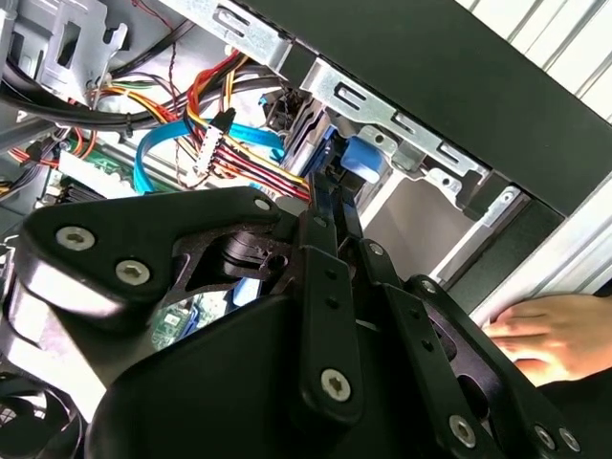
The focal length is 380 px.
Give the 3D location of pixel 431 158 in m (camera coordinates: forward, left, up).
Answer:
(0.164, -0.055, 0.030)

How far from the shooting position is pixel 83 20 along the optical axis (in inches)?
8.50

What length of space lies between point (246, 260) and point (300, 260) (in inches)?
0.92

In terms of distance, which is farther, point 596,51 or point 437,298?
point 596,51

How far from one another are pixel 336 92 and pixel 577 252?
360mm

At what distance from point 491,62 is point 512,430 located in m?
0.113

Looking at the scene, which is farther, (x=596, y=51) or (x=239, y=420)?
(x=596, y=51)

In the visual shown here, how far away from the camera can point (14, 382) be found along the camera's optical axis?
336mm

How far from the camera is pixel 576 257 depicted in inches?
14.77

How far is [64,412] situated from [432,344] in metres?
0.389

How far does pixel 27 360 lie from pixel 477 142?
0.150 m

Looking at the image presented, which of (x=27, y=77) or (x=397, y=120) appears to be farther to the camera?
(x=27, y=77)

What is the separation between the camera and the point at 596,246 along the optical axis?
0.369 metres

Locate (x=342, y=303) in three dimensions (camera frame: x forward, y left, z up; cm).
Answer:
(8.5, -0.9, -1.7)

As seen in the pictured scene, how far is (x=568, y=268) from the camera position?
381 millimetres

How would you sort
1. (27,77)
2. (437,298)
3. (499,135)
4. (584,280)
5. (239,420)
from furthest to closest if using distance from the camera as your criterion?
(584,280) → (27,77) → (499,135) → (437,298) → (239,420)

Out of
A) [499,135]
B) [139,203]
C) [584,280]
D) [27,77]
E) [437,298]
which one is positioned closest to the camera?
[139,203]

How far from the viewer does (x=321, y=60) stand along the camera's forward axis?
0.131 metres

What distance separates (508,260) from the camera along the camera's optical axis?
0.539 ft

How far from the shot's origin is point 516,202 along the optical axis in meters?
0.157

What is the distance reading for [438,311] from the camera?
111 mm

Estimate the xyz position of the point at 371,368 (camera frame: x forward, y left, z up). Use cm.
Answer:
(8.3, -1.5, -3.1)

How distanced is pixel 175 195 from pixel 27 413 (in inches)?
14.18
